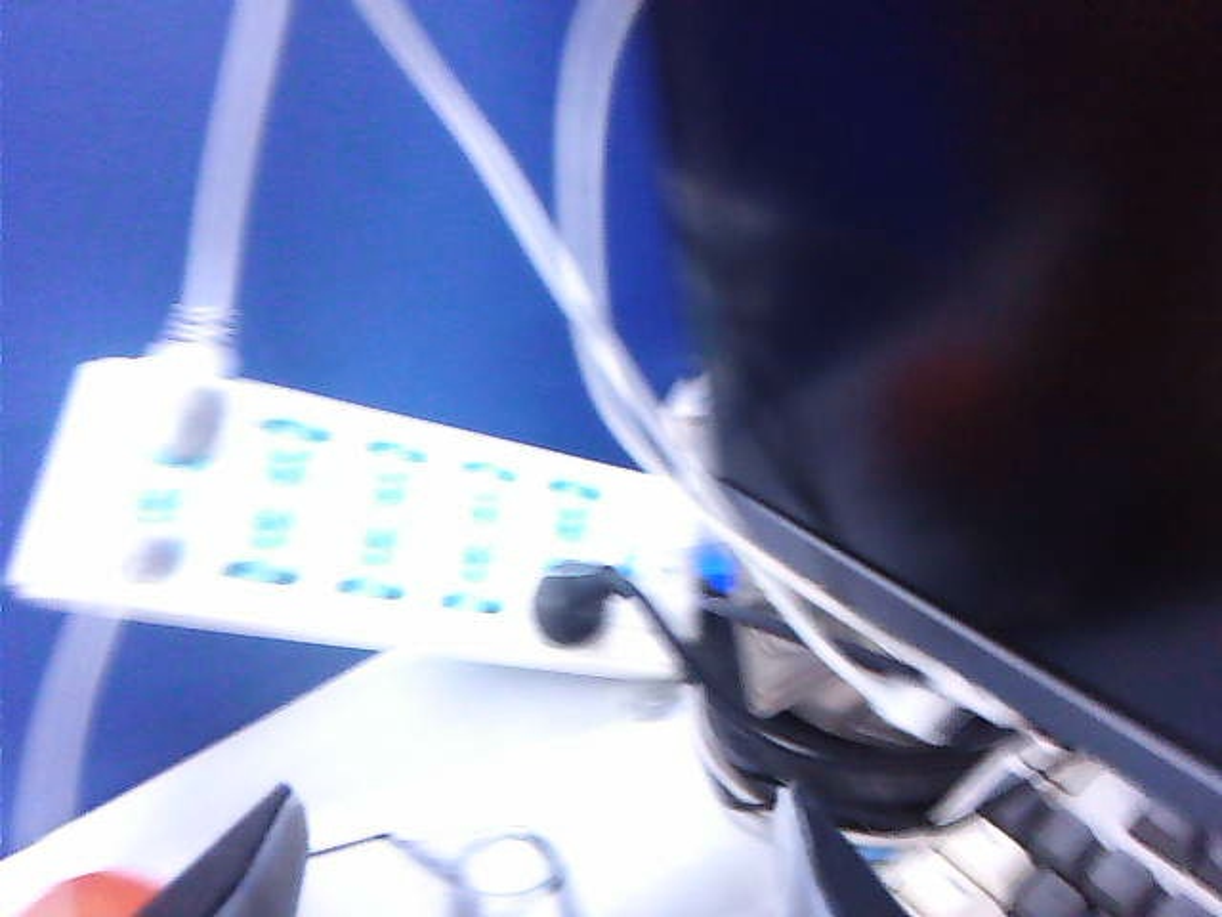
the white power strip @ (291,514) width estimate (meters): 0.11
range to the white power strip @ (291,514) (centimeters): 37
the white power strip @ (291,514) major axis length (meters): 0.28
